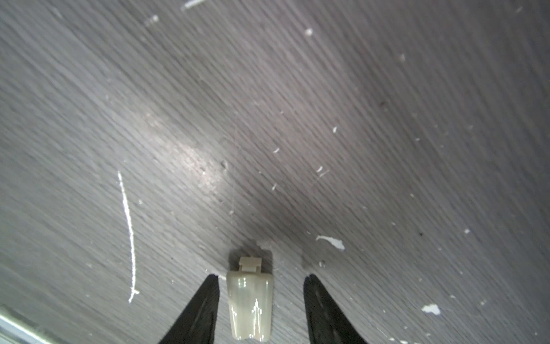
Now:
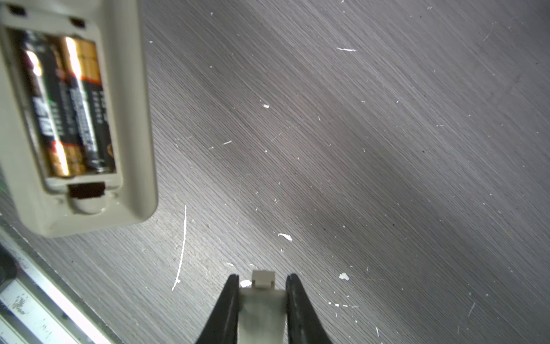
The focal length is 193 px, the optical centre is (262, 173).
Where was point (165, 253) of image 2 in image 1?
[103, 253]
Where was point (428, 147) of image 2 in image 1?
out of view
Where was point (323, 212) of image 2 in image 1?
[428, 202]
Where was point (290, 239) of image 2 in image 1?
[341, 246]
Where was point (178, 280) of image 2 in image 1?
[135, 291]
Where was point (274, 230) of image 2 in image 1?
[311, 229]
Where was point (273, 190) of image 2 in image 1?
[318, 146]
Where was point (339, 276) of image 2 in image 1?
[423, 308]
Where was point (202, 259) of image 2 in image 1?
[170, 268]
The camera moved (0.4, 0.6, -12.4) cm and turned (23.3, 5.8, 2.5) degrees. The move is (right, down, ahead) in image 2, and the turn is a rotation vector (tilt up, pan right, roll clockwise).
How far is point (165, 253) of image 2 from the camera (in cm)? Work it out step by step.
Same point in image 1: (103, 253)
Lens distortion: small
Without the rotation = (103, 253) rotated by (-23.3, -5.8, -2.5) degrees = (5, 405)
Shift in x = 5 − 165 = -160 px
Pixels from centre = 5 − 262 = -257 px
Depth = (focal length × move right − pixels from centre × move ahead) / shift = (193 × 0.4 − (-257) × (-12.4)) / (-160) = (77.2 − 3186.8) / (-160) = -3109.6 / (-160) = 19.4 cm
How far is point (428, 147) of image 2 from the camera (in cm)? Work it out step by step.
Same point in image 1: out of view, so can't triangulate
Depth by eye ≈ 22.8 cm
